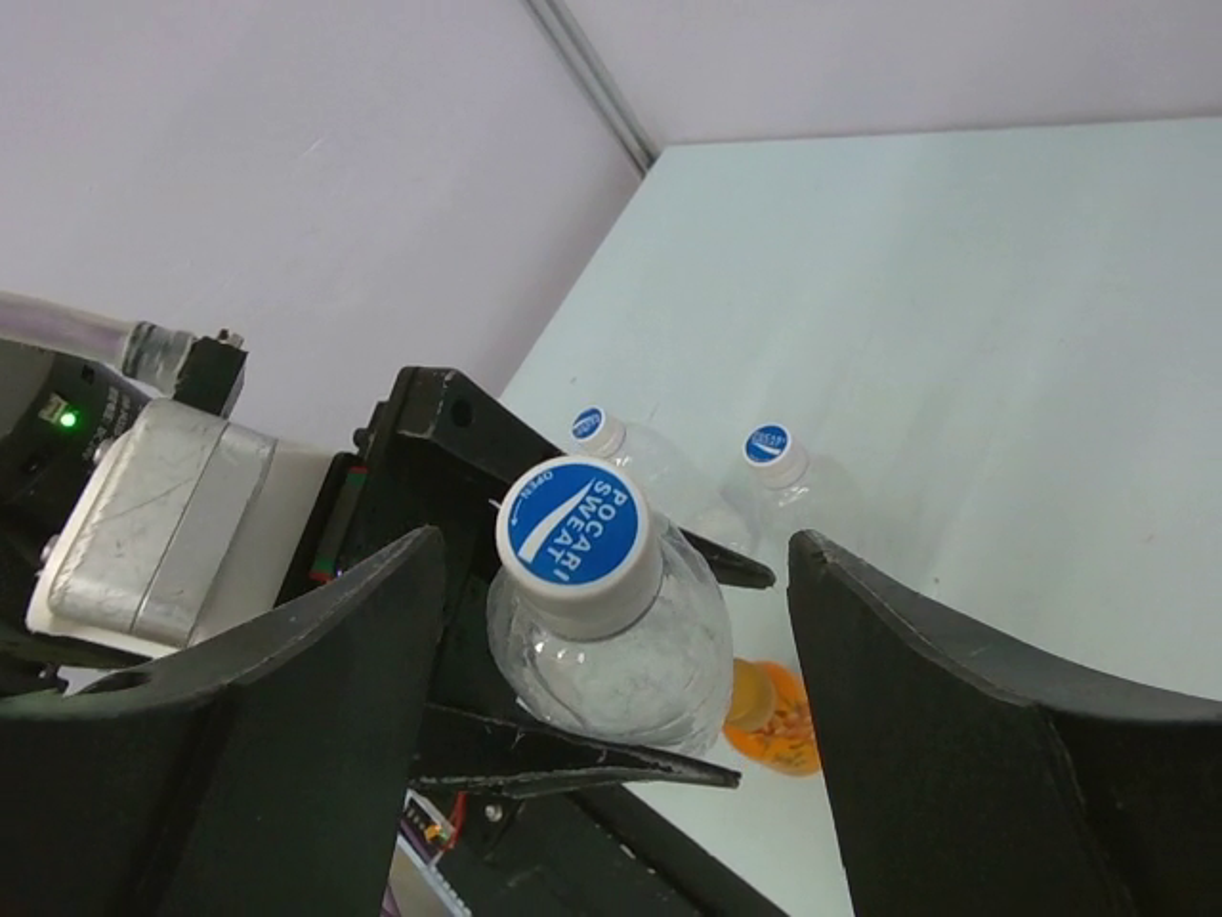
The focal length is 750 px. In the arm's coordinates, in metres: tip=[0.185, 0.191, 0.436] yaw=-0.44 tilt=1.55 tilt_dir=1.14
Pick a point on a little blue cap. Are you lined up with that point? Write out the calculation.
Little blue cap: at (579, 549)
Spot straight below the gripper: (613, 547)
Gap right in the image ≈ 0.001 m
Gap up in the image ≈ -0.007 m
Image right, in the arm's axes = (cos(yaw), sin(yaw)) = (cos(-0.44), sin(-0.44)) = (0.905, -0.426)
Image up, in the arm's axes = (-sin(yaw), cos(yaw)) = (0.426, 0.905)
Move = gap right × image right + gap up × image up = 0.001 × (0.905, -0.426) + (-0.007) × (0.426, 0.905) = (-0.002, -0.007) m
Target = tip + move = (0.185, 0.191) + (-0.002, -0.007) = (0.183, 0.184) m
Distance to move = √((-0.002)² + (-0.007)²) = 0.007 m
Lined up (within 0.02 m)? 0.007 < 0.02, so yes
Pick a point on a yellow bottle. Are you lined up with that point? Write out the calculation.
Yellow bottle: at (770, 726)
Spot straight below the gripper: (613, 547)
Gap right in the image ≈ -0.099 m, ignoring height (the point only appears right of the landing spot because of the viewpoint)
Gap up in the image ≈ 0.074 m, ignoring height (the point only appears below the landing spot because of the viewpoint)
Image right, in the arm's axes = (cos(yaw), sin(yaw)) = (cos(-0.44), sin(-0.44)) = (0.905, -0.426)
Image up, in the arm's axes = (-sin(yaw), cos(yaw)) = (0.426, 0.905)
Move = gap right × image right + gap up × image up = -0.099 × (0.905, -0.426) + 0.074 × (0.426, 0.905) = (-0.058, 0.109) m
Target = tip + move = (0.185, 0.191) + (-0.058, 0.109) = (0.127, 0.300) m
Distance to move = √((-0.058)² + 0.109²) = 0.123 m
Lined up (within 0.02 m)? 0.123 ≥ 0.02, so no
